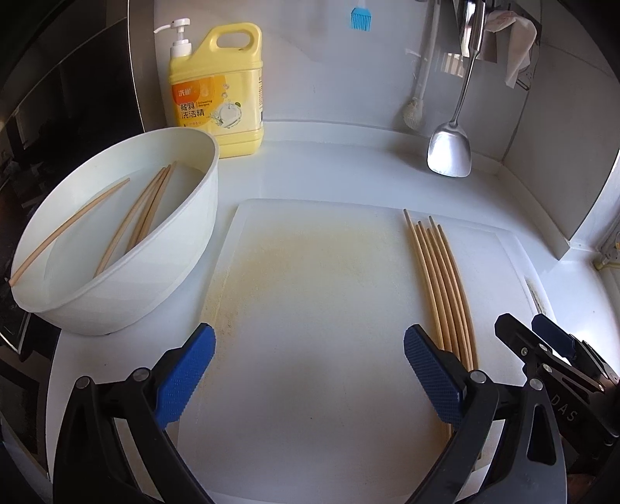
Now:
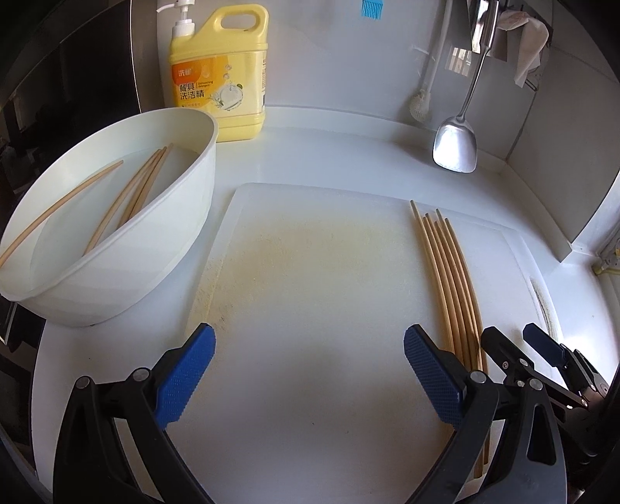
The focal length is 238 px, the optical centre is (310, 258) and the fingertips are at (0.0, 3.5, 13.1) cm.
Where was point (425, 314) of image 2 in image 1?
[417, 317]
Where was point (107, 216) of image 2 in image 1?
[119, 232]
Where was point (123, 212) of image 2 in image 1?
[133, 227]
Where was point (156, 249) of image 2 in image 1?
[168, 263]
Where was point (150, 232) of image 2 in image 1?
[163, 248]
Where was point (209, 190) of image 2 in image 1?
[213, 206]
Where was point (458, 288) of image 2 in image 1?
[448, 292]
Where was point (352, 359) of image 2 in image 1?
[351, 358]
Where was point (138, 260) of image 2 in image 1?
[152, 274]
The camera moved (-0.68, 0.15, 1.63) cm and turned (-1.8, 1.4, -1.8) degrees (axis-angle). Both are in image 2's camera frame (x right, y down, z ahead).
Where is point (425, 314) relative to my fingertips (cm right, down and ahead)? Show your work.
Same point in image 1: (417, 317)
Lens distortion: too large to triangulate
Depth ≈ 16.0 cm
Right of the camera ≈ 8.6 cm
Down from the camera ≈ 4.2 cm
From the fingertips = (right, down, depth) − fingertips = (8.6, 4.2, 16.0) − (0.0, 3.5, 13.1) = (8.6, 0.7, 2.9) cm
Between the fingers? no
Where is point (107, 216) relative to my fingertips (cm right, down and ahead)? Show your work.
Same point in image 1: (119, 232)
Lens distortion: too large to triangulate
Depth ≈ 17.2 cm
Right of the camera ≈ -20.4 cm
Down from the camera ≈ -4.3 cm
From the fingertips = (right, down, depth) − fingertips = (-20.4, -4.3, 17.2) − (0.0, 3.5, 13.1) = (-20.4, -7.8, 4.1) cm
Between the fingers? no
